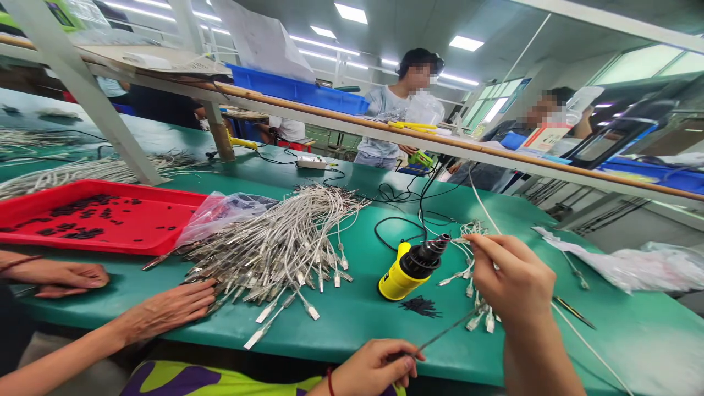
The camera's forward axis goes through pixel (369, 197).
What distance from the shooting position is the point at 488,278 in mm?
212

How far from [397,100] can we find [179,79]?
0.956m

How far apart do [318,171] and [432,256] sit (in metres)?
0.898

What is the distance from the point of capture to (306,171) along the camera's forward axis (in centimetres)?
101.0

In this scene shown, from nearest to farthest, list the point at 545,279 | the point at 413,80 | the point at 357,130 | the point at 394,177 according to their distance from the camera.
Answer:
1. the point at 545,279
2. the point at 357,130
3. the point at 413,80
4. the point at 394,177

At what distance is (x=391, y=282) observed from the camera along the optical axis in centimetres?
38.6

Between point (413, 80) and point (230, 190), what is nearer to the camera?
point (230, 190)

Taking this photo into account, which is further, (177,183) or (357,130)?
(177,183)

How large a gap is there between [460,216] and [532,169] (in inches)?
41.03

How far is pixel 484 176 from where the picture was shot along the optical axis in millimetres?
1422

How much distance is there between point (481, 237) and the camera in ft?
0.764

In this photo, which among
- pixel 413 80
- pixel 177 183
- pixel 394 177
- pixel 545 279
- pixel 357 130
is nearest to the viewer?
pixel 545 279

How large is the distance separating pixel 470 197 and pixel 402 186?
58.2 cm

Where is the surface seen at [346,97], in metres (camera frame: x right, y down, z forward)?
(-0.062, -0.352, 0.458)

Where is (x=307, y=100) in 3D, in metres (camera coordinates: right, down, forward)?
(-0.168, -0.348, 0.467)

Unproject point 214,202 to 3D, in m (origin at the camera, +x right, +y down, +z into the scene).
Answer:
(-0.465, 0.020, 0.518)

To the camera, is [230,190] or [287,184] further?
[287,184]

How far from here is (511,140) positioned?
0.630m

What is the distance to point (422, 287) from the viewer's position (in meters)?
0.485

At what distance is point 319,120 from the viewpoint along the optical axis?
43.1 centimetres

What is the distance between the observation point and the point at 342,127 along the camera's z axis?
0.432 metres

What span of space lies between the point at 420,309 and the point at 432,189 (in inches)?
42.91

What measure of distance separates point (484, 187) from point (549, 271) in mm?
1507
